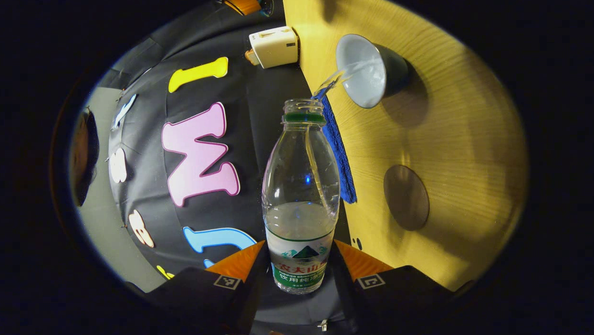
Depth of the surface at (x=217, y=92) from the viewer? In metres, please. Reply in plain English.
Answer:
Relative to the camera, the surface at (x=217, y=92) sits at a depth of 0.431 metres.
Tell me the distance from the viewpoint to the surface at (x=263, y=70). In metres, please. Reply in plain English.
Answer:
The distance from the camera to the surface at (x=263, y=70) comes out to 0.460 metres.
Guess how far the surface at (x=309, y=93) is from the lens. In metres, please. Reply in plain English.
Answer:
The camera sees the surface at (x=309, y=93) at a depth of 0.491 metres.
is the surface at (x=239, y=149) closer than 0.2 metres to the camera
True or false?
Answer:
False
